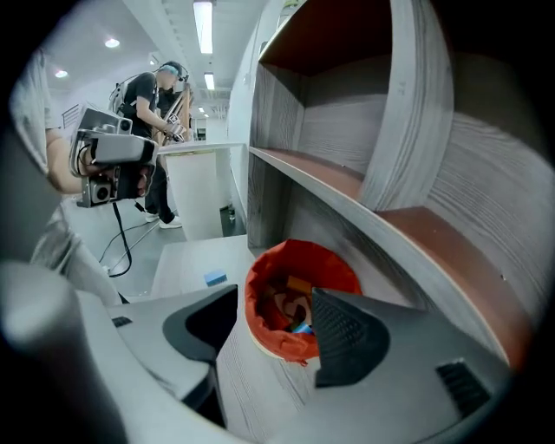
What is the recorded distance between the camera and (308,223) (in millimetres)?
322

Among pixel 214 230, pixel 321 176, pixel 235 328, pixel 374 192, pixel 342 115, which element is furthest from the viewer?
pixel 214 230

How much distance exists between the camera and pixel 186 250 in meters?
0.42

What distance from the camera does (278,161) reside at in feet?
0.47

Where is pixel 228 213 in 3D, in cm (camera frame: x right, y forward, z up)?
(-53.6, 140.2, 7.6)

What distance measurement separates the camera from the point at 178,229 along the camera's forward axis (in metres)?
1.09

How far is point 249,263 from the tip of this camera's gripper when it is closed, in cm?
33.9

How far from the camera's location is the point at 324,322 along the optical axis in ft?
0.23

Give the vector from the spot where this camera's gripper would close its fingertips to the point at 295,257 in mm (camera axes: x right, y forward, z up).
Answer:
(42, 130, -17)

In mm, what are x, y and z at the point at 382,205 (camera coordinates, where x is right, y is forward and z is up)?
(53, 55, 7)

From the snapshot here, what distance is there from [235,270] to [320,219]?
0.983 ft

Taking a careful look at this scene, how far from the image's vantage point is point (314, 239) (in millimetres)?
305

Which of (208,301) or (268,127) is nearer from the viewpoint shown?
(208,301)

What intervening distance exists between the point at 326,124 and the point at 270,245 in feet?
1.37

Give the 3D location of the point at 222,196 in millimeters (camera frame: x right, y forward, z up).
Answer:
(-592, 1354, 265)

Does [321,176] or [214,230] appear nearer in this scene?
[321,176]

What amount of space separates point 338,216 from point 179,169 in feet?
2.47

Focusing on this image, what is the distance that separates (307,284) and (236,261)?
0.843 feet

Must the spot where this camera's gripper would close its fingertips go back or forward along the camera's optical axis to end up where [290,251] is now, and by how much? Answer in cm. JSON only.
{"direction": "forward", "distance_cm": 12.4}

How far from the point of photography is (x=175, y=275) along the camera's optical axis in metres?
0.33

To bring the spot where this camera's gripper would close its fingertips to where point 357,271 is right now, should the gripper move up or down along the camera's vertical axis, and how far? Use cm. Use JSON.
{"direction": "down", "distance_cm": 3.4}

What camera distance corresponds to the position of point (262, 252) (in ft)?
1.53

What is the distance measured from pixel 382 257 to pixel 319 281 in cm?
12.9

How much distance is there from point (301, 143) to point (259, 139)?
10.8cm

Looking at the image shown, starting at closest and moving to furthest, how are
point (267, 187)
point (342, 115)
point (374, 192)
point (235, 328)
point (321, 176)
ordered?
1. point (374, 192)
2. point (321, 176)
3. point (342, 115)
4. point (235, 328)
5. point (267, 187)

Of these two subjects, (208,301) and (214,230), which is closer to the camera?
(208,301)

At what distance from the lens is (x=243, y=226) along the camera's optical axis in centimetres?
127.2
